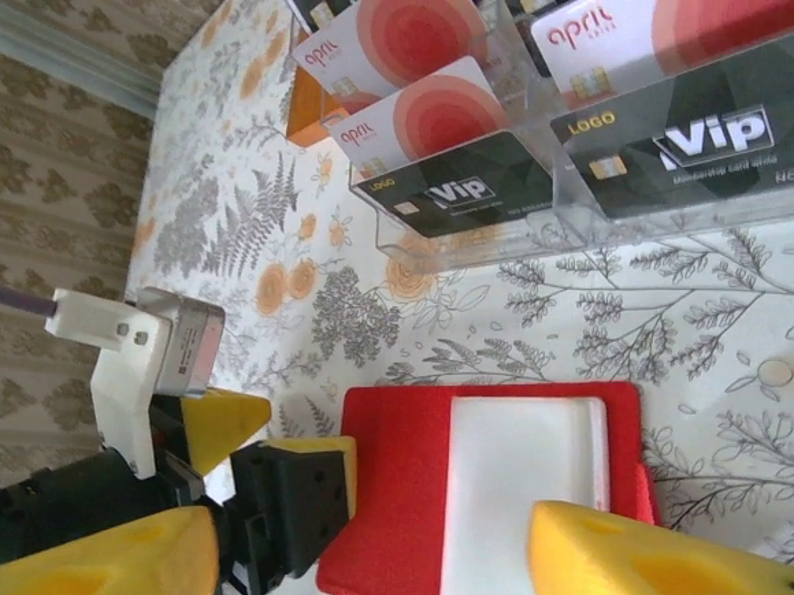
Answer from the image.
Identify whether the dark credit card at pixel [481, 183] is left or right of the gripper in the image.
right
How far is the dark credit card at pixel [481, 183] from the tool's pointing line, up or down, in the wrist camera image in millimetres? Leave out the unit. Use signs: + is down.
-31
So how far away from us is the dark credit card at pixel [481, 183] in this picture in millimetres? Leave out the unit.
227
